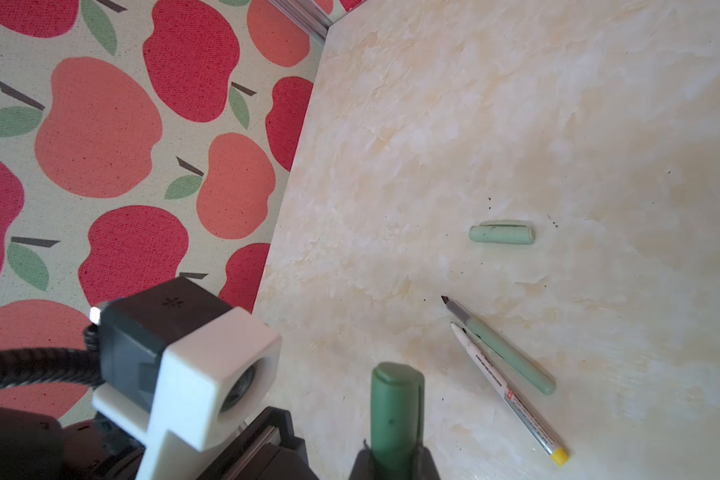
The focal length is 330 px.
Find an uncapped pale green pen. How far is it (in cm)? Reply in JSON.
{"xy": [509, 352], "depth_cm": 25.8}
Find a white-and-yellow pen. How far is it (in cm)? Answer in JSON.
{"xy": [509, 393], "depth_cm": 25.1}
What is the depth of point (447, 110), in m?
0.374
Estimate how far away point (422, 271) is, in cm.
34.9
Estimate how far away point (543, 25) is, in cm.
30.9
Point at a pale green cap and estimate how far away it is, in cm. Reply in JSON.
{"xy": [502, 234], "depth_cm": 28.2}
